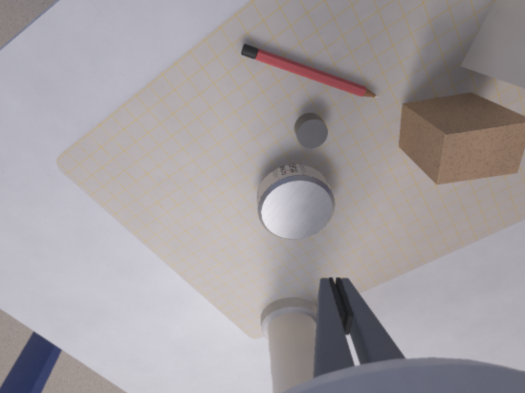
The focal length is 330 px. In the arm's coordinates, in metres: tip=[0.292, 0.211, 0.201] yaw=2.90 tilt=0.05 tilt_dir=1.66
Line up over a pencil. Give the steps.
Pencil: at (305, 71)
Where the gripper would land: (270, 92)
Error right in the picture ≈ 0.031 m
Error up in the picture ≈ 0.022 m
Picture right, in the arm's axes = (cos(yaw), sin(yaw)) = (cos(2.90), sin(2.90)) = (-0.971, 0.239)
Picture up, in the arm's axes = (-sin(yaw), cos(yaw)) = (-0.239, -0.971)
Move = error right × picture right + error up × picture up = 0.031 × (-0.971, 0.239) + 0.022 × (-0.239, -0.971) = (-0.035, -0.014) m
Goal = tip + move = (0.292, 0.211) + (-0.035, -0.014) = (0.257, 0.197) m
Length of the move = √((-0.035)² + (-0.014)²) = 0.038 m
Lined up before moving (within 0.02 m)? 0.038 ≥ 0.02, so no
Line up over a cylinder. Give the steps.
Cylinder: at (311, 130)
Where the gripper would land: (270, 92)
Error right in the picture ≈ 0.040 m
Error up in the picture ≈ -0.032 m
Picture right, in the arm's axes = (cos(yaw), sin(yaw)) = (cos(2.90), sin(2.90)) = (-0.971, 0.239)
Picture up, in the arm's axes = (-sin(yaw), cos(yaw)) = (-0.239, -0.971)
Move = error right × picture right + error up × picture up = 0.040 × (-0.971, 0.239) + (-0.032) × (-0.239, -0.971) = (-0.031, 0.041) m
Goal = tip + move = (0.292, 0.211) + (-0.031, 0.041) = (0.261, 0.252) m
Length of the move = √((-0.031)² + 0.041²) = 0.051 m
Lined up before moving (within 0.02 m)? 0.051 ≥ 0.02, so no
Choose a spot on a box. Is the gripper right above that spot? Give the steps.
Box: at (463, 138)
Where the gripper would land: (270, 92)
Error right in the picture ≈ 0.149 m
Error up in the picture ≈ -0.016 m
Picture right, in the arm's axes = (cos(yaw), sin(yaw)) = (cos(2.90), sin(2.90)) = (-0.971, 0.239)
Picture up, in the arm's axes = (-sin(yaw), cos(yaw)) = (-0.239, -0.971)
Move = error right × picture right + error up × picture up = 0.149 × (-0.971, 0.239) + (-0.016) × (-0.239, -0.971) = (-0.141, 0.051) m
Goal = tip + move = (0.292, 0.211) + (-0.141, 0.051) = (0.151, 0.262) m
Length of the move = √((-0.141)² + 0.051²) = 0.150 m
Lined up (within 0.02 m)? 0.150 ≥ 0.02, so no
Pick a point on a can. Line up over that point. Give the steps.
Can: at (295, 202)
Where the gripper would land: (270, 92)
Error right in the picture ≈ 0.027 m
Error up in the picture ≈ -0.108 m
Picture right, in the arm's axes = (cos(yaw), sin(yaw)) = (cos(2.90), sin(2.90)) = (-0.971, 0.239)
Picture up, in the arm's axes = (-sin(yaw), cos(yaw)) = (-0.239, -0.971)
Move = error right × picture right + error up × picture up = 0.027 × (-0.971, 0.239) + (-0.108) × (-0.239, -0.971) = (0.000, 0.111) m
Goal = tip + move = (0.292, 0.211) + (0.000, 0.111) = (0.292, 0.322) m
Length of the move = √(0.000² + 0.111²) = 0.111 m
Lined up before moving (within 0.02 m)? 0.111 ≥ 0.02, so no
